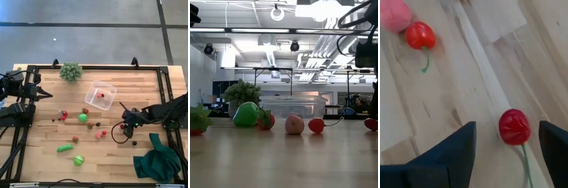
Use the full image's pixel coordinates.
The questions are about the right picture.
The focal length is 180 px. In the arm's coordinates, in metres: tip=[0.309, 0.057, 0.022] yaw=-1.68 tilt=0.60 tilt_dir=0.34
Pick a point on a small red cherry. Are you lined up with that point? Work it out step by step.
Small red cherry: at (514, 126)
Going straight down, the gripper lands at: (514, 129)
Offset right in the picture: about 0.001 m
Offset up in the picture: about 0.002 m
Picture right, in the arm's axes = (cos(yaw), sin(yaw)) = (cos(-1.68), sin(-1.68)) = (-0.109, -0.994)
Picture up, in the arm's axes = (-sin(yaw), cos(yaw)) = (0.994, -0.109)
Move = offset right * picture right + offset up * picture up = 0.001 * (-0.109, -0.994) + 0.002 * (0.994, -0.109) = (0.002, -0.001) m
Goal = tip + move = (0.309, 0.057) + (0.002, -0.001) = (0.311, 0.056) m
Distance to move = sqrt(0.002^2 + (-0.001)^2) = 0.002 m
Lined up (within 0.02 m)? 0.002 < 0.02, so yes
